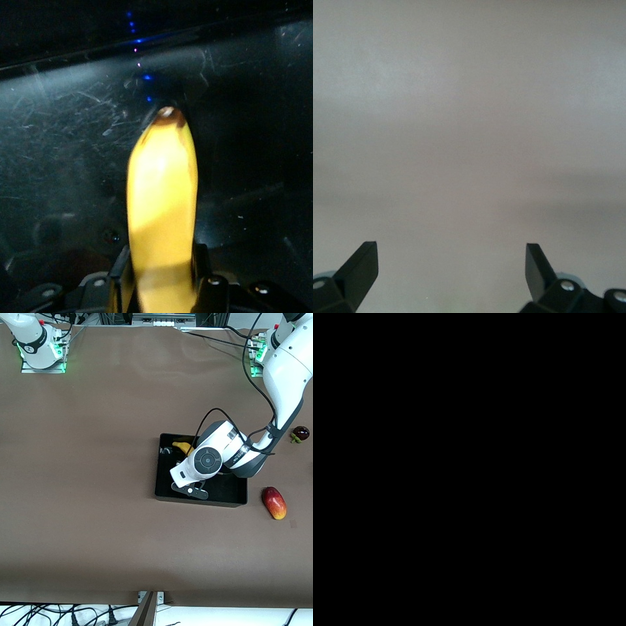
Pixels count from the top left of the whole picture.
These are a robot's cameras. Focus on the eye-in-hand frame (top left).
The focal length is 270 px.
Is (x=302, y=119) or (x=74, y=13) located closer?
(x=74, y=13)

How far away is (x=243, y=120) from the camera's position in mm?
150

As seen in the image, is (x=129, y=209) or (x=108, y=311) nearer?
(x=108, y=311)

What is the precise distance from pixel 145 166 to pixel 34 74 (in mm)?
75

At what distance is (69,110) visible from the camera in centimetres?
15.1

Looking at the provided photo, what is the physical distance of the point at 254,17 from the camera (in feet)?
0.434

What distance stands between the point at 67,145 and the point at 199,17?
0.096 metres

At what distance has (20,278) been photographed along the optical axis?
18.9 cm

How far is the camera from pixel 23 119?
153mm

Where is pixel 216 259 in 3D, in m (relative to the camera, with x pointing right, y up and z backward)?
(0.041, -0.071, -0.183)

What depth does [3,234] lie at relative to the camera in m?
0.176

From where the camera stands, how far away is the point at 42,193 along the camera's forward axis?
167 mm

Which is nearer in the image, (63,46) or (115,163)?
(63,46)

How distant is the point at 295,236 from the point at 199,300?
0.113m

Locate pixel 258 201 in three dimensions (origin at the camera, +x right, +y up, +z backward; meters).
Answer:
(0.065, -0.029, -0.168)

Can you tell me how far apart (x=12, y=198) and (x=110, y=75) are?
93 mm

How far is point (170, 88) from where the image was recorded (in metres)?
0.145

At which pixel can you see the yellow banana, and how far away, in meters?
[162, 195], 0.128 meters
